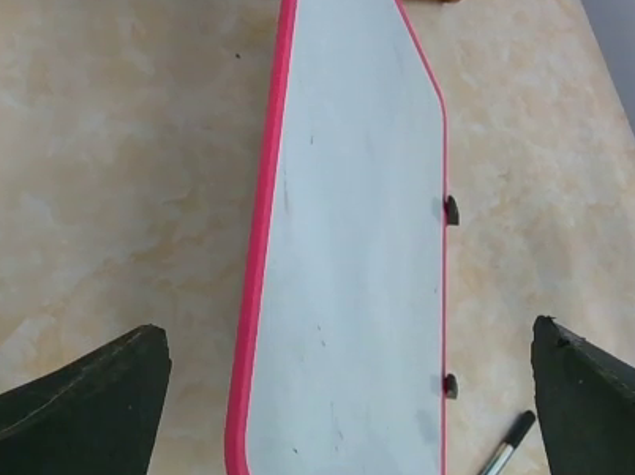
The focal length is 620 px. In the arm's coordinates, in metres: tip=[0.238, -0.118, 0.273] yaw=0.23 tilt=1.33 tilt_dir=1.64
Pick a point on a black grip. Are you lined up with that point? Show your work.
Black grip: pixel (517, 430)
Going straight down, the gripper lands at: (102, 444)
Error right in the image ≈ 0.337 m
Error up in the image ≈ 0.034 m
Image right, in the arm's axes = (cos(yaw), sin(yaw)) = (cos(0.23), sin(0.23)) = (0.974, 0.228)
Image up, in the arm's axes = (-sin(yaw), cos(yaw)) = (-0.228, 0.974)
Move = error right * image right + error up * image up = 0.337 * (0.974, 0.228) + 0.034 * (-0.228, 0.974) = (0.320, 0.110) m
Target = tip + move = (0.238, -0.118) + (0.320, 0.110) = (0.558, -0.008) m
Distance to move = sqrt(0.320^2 + 0.110^2) = 0.338 m
Lined up (within 0.02 m)? 0.338 >= 0.02, so no
